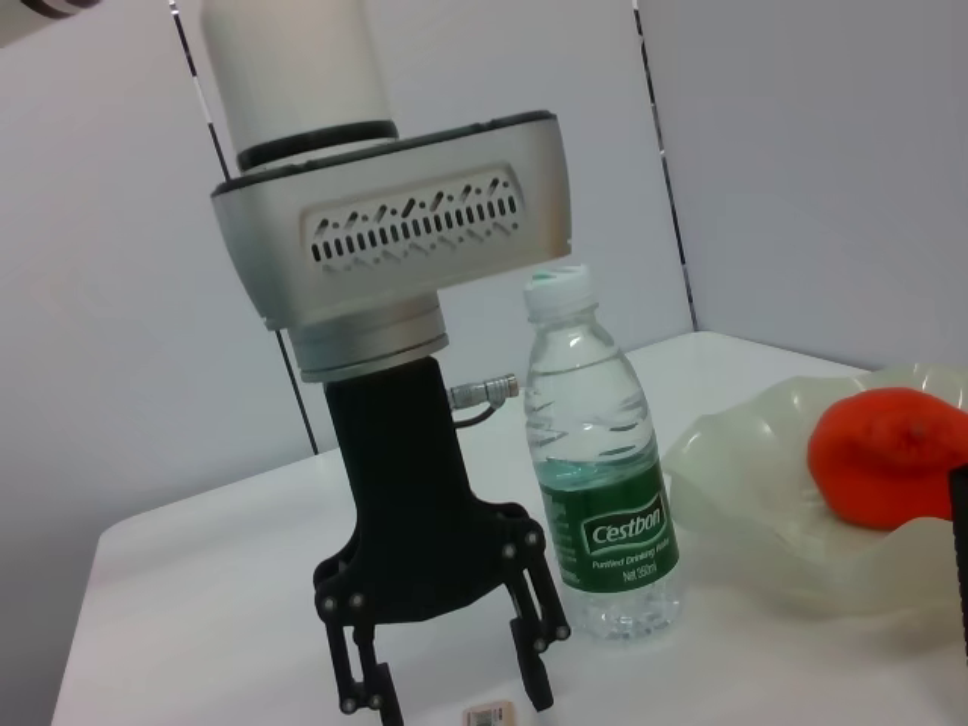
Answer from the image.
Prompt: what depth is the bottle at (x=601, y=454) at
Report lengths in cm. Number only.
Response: 41.7

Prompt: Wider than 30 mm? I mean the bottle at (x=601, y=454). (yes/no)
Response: Yes.

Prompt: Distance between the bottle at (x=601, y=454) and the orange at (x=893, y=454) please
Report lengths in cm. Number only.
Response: 15.3

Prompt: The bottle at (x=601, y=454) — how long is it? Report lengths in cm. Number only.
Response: 17.9

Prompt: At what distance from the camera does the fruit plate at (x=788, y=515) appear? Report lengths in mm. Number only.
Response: 513

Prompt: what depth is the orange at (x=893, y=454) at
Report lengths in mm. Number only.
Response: 456

